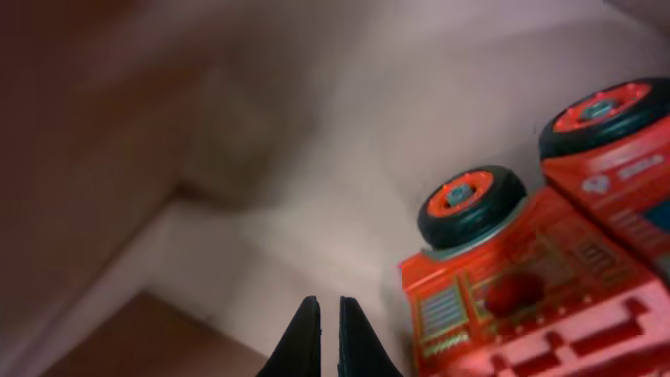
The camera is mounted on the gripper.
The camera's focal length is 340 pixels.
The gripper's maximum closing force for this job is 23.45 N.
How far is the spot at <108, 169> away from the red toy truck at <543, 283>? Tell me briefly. 6.8in or so.
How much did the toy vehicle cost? I can't tell its price from the photo.
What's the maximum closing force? 23.45 N
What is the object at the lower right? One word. Truck
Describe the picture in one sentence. A red toy truck with black wheels sits at the right on a pale surface, with dark gripper tips at the bottom edge and a blurry brown shape on the left.
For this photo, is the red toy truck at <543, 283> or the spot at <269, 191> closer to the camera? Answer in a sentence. Pretty sure it's the red toy truck at <543, 283>.
